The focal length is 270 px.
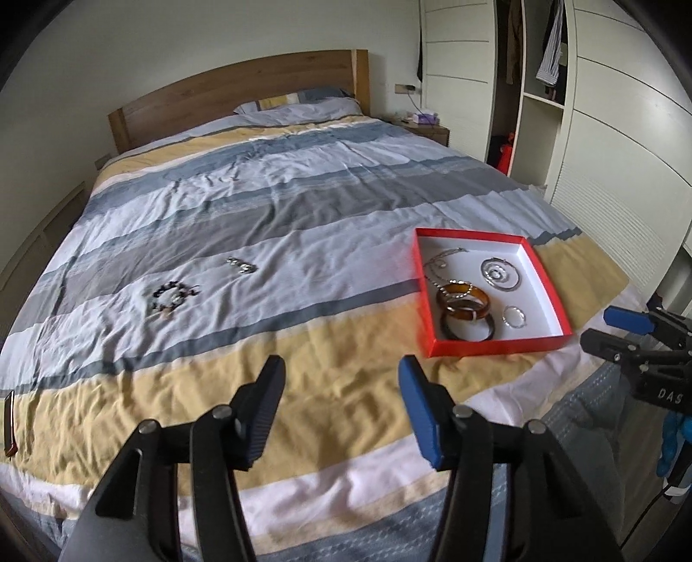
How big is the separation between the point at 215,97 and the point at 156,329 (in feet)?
5.456

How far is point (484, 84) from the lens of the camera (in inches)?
41.11

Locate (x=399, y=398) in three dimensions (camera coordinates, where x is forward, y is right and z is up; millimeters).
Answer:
(250, 58, -109)

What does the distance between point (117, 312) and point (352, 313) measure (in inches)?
15.82

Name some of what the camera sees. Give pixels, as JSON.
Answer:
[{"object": "beaded bracelet", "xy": [173, 295]}]

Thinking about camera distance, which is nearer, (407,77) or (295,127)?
(295,127)

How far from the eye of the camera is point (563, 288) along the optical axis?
0.322 m

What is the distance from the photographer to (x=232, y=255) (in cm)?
42.5

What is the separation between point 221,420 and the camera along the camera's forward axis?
6.9 centimetres

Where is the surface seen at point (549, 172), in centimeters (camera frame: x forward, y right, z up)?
(128.2, 143.0, 82.3)

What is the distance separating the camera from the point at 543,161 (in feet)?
4.073

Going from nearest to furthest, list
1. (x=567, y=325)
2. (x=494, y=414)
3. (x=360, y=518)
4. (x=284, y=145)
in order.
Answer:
(x=360, y=518) → (x=494, y=414) → (x=567, y=325) → (x=284, y=145)

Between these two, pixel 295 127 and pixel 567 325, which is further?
pixel 295 127

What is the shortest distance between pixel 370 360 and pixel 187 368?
0.720 ft

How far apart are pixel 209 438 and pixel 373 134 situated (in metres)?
1.168

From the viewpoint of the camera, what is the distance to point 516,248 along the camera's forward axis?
388 mm

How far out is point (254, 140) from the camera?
105.7 cm

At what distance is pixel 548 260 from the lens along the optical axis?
0.362 metres
